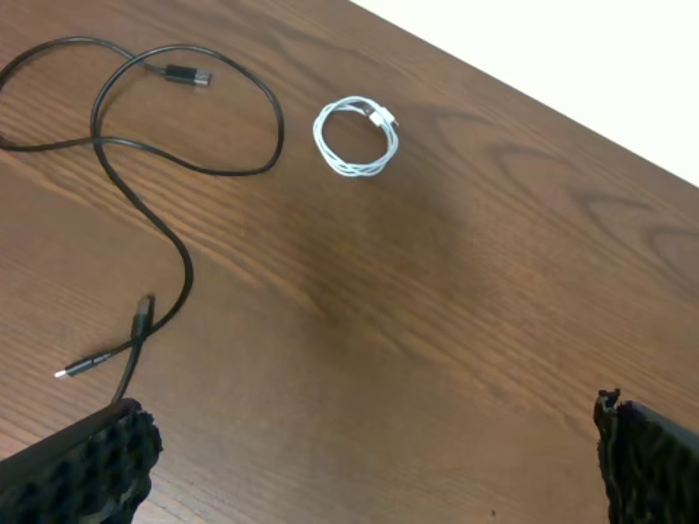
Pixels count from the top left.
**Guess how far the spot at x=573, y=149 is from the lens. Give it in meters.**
0.535

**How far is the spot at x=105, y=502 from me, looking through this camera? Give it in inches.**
3.4

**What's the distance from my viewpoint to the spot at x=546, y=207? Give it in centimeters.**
50.0

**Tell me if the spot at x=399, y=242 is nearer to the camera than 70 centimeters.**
yes

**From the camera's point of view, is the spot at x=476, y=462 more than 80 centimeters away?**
no

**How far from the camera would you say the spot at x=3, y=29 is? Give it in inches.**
17.9

